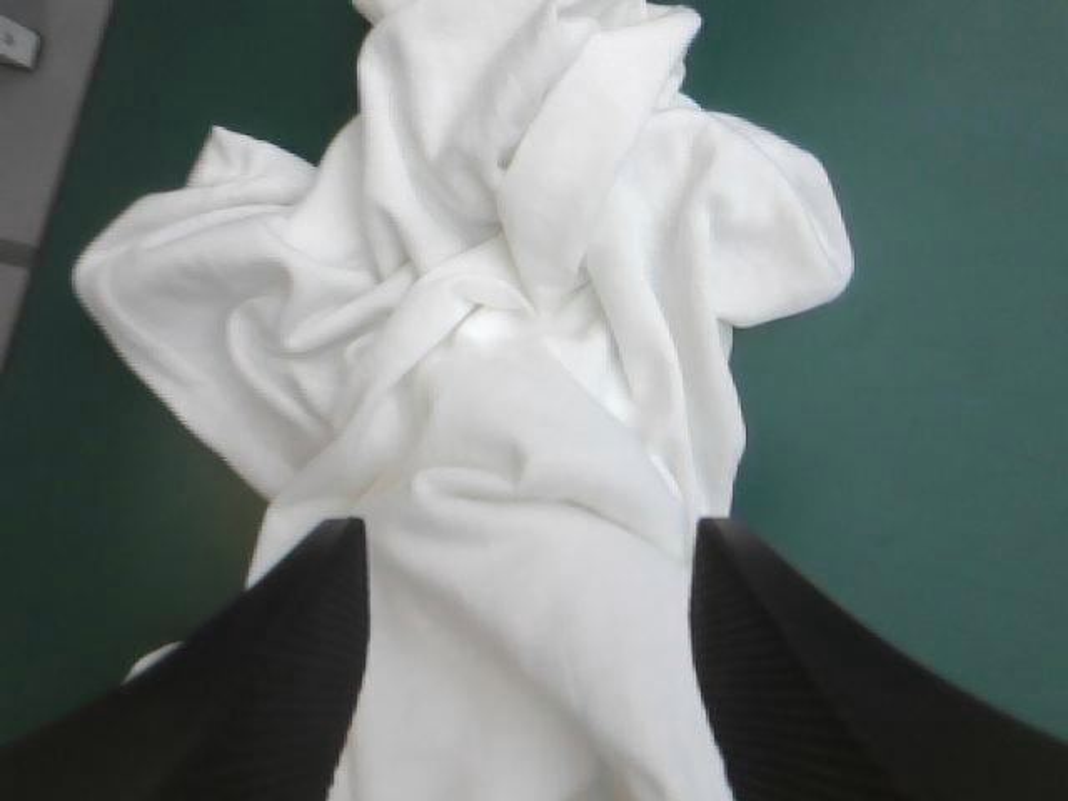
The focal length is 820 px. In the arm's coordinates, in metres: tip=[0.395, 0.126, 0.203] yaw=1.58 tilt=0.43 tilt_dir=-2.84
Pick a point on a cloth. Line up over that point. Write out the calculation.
Cloth: at (451, 334)
Spot straight below the gripper: (580, 498)
Gap right in the picture: about -0.035 m
Gap up in the picture: about 0.044 m
Picture right, in the arm's axes = (cos(yaw), sin(yaw)) = (cos(1.58), sin(1.58)) = (-0.009, 1.000)
Picture up, in the arm's axes = (-sin(yaw), cos(yaw)) = (-1.000, -0.009)
Move = gap right * picture right + gap up * picture up = -0.035 * (-0.009, 1.000) + 0.044 * (-1.000, -0.009) = (-0.044, -0.035) m
Goal = tip + move = (0.395, 0.126) + (-0.044, -0.035) = (0.351, 0.091) m
Length of the move = sqrt((-0.044)^2 + (-0.035)^2) = 0.056 m
Lined up to begin with (within 0.02 m)? 0.056 >= 0.02, so no
